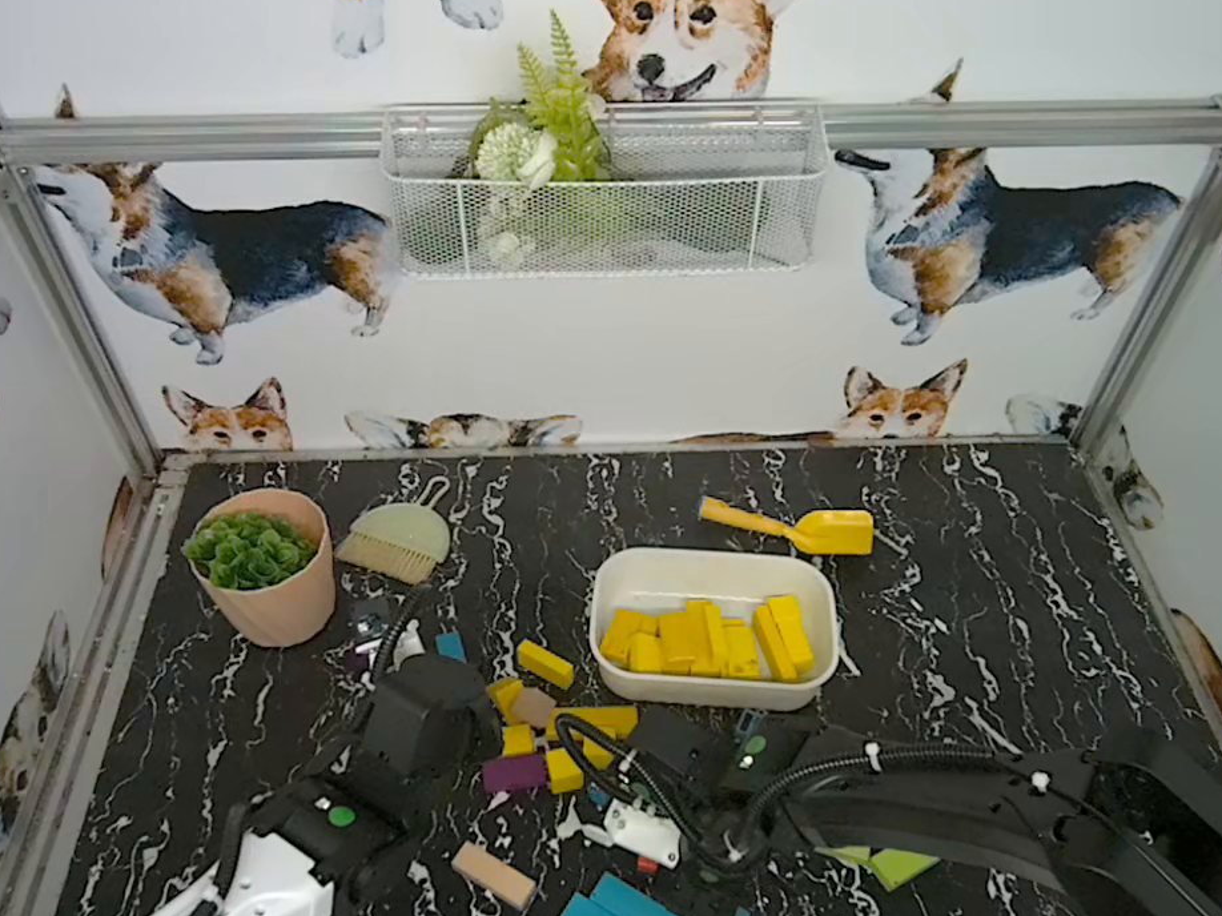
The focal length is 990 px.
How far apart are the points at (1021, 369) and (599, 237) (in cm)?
60.2
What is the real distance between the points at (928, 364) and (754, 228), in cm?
40.8
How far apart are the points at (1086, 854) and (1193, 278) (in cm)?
84.2
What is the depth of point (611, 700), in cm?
101.0
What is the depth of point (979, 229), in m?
1.064
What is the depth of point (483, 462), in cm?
123.8
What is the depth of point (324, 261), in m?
1.071
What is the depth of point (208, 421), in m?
1.239
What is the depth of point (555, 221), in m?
0.889
